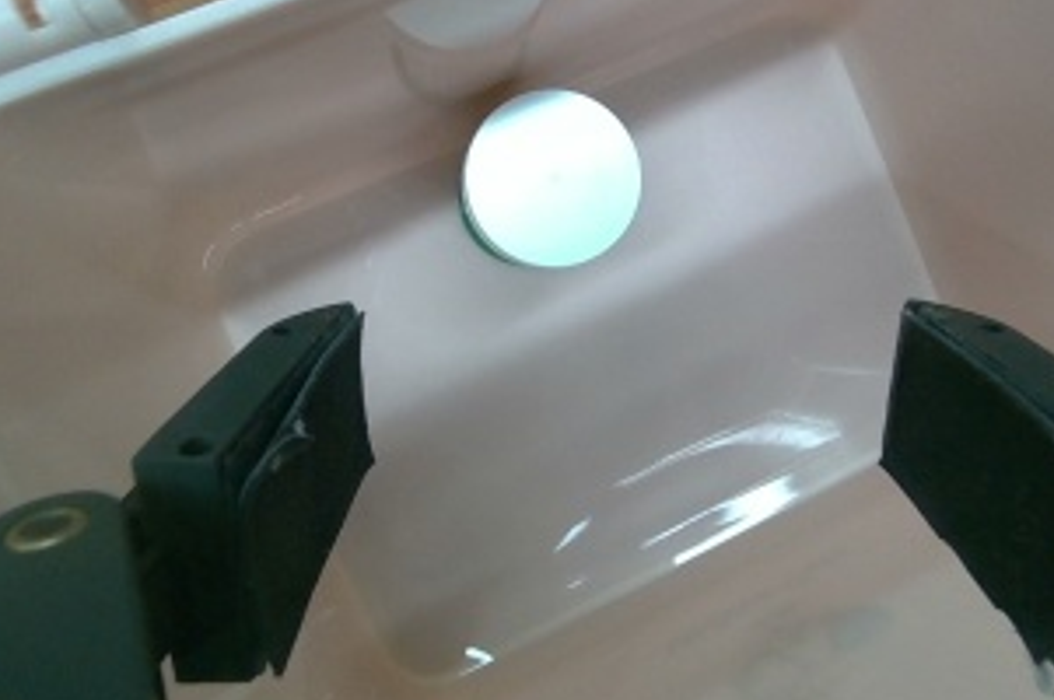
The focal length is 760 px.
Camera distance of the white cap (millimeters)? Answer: From the lens, the white cap is about 171mm away.
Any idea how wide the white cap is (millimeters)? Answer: The real-world width of the white cap is close to 40mm.
